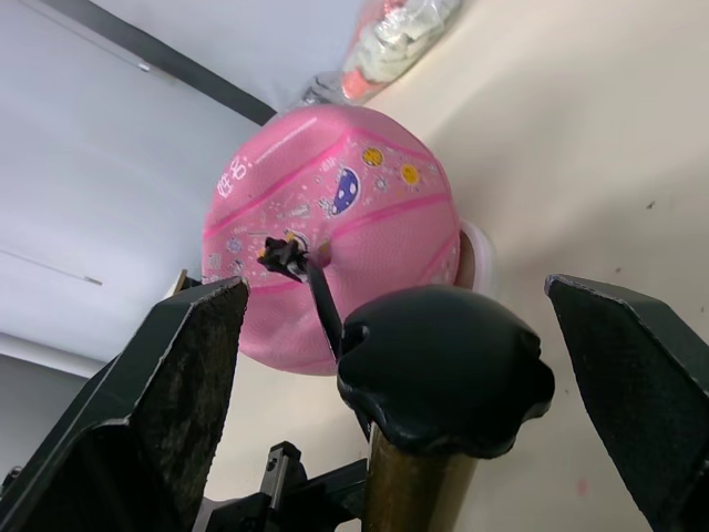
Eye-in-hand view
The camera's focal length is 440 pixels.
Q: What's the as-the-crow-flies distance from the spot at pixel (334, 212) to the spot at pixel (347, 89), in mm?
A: 470
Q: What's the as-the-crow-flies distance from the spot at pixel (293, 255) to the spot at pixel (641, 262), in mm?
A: 151
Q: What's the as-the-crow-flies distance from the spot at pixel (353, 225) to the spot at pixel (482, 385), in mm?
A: 137
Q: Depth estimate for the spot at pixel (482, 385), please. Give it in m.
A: 0.07
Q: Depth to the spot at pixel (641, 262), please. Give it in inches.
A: 7
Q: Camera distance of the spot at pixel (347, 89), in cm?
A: 62
